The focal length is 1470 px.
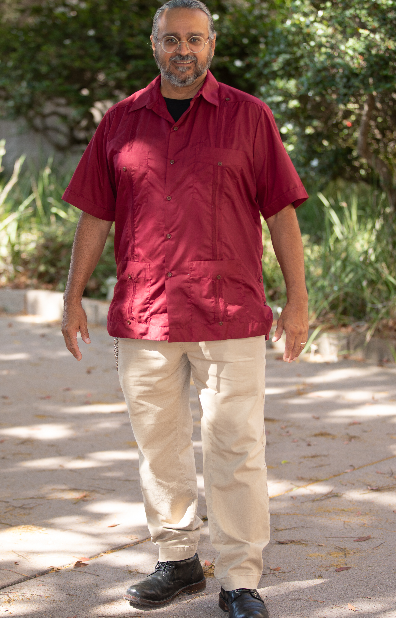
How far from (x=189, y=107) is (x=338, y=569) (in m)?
1.87

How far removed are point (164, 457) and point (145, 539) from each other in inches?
38.1

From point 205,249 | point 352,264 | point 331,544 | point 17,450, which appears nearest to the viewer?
point 205,249

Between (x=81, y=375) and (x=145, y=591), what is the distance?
21.2 ft

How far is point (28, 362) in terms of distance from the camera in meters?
12.4

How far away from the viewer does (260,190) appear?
5.24m

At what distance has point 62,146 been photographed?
23520 millimetres

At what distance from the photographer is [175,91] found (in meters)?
5.32

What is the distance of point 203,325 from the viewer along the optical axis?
16.5 feet

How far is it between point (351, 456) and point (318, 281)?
5.19 metres

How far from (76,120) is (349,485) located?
16.2 metres

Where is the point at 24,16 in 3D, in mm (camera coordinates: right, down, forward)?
(-2897, -4877, 24518)

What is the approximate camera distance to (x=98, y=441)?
28.6ft

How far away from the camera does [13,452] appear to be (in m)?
8.30

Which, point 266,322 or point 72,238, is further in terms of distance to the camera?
point 72,238

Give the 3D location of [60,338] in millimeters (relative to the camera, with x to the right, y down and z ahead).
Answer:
(-1313, 283, 14039)

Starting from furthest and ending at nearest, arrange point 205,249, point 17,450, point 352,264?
point 352,264 > point 17,450 > point 205,249

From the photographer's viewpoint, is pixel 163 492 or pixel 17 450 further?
pixel 17 450

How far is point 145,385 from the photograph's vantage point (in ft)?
17.3

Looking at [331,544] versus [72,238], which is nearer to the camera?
[331,544]

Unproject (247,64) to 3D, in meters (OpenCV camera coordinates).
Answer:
(0.65, -3.21, 19.32)

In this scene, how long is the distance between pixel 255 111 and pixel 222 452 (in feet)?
3.94

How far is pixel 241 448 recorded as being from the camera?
504cm
